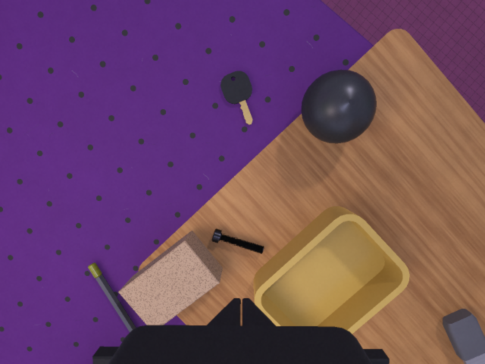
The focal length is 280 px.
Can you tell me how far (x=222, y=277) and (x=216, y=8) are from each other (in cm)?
24.6

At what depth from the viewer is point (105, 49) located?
0.252 m

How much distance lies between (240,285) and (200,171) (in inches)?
4.57

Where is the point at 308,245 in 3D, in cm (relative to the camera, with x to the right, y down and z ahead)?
(5.5, 5.3, 23.2)

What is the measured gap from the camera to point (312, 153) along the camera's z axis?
258 millimetres

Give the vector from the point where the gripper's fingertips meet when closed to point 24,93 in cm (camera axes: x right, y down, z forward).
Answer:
(-19.8, -14.4, 10.9)

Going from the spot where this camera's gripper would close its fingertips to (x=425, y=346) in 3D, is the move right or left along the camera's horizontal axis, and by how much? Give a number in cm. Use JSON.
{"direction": "right", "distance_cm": 18.0}

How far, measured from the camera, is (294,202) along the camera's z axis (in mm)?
263

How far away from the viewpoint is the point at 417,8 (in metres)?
1.083

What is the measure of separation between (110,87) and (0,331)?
0.878 ft

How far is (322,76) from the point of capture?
21.2 centimetres

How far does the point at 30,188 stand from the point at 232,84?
21.3 centimetres

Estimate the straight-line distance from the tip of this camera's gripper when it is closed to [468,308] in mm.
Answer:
257

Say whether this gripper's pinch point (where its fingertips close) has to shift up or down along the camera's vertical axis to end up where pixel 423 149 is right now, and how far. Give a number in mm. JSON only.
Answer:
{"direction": "up", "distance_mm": 94}

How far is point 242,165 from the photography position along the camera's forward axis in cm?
26.2

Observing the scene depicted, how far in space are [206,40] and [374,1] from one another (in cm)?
114.4

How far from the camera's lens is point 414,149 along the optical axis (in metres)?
0.256

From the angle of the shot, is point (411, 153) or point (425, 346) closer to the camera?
point (411, 153)

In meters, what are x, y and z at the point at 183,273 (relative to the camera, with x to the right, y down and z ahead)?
(-0.049, 0.077, 0.237)

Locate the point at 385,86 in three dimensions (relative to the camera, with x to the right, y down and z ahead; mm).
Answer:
(128, -85, 250)

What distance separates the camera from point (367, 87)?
0.663 feet

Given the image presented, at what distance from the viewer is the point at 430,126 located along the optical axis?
254mm

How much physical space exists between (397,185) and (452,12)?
4.080 ft

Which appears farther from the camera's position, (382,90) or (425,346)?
(425,346)
